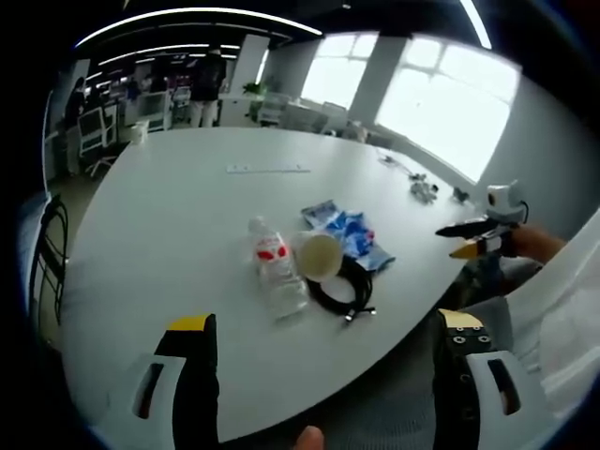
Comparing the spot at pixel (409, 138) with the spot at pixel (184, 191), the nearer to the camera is the spot at pixel (184, 191).
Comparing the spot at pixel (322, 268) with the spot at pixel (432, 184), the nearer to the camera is the spot at pixel (322, 268).
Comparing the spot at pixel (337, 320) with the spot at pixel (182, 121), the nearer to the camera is the spot at pixel (337, 320).
